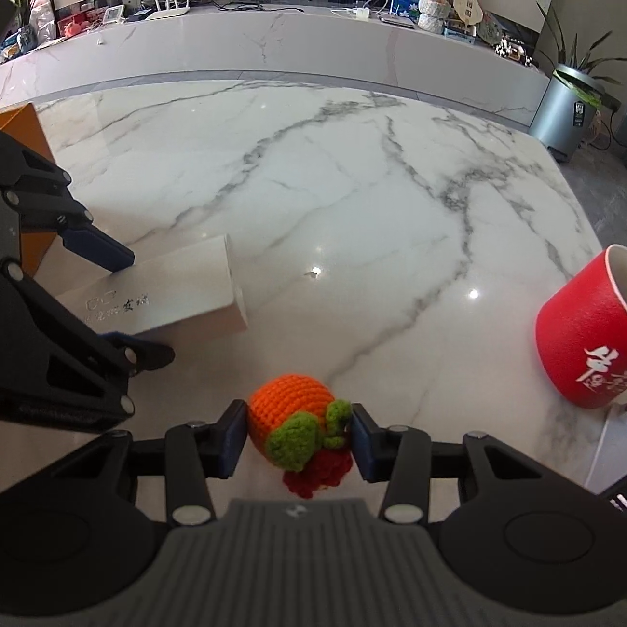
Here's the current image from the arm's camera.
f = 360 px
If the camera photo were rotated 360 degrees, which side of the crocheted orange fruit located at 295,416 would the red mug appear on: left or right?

Right.

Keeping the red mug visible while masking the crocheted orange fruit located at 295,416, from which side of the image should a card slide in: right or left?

Left.

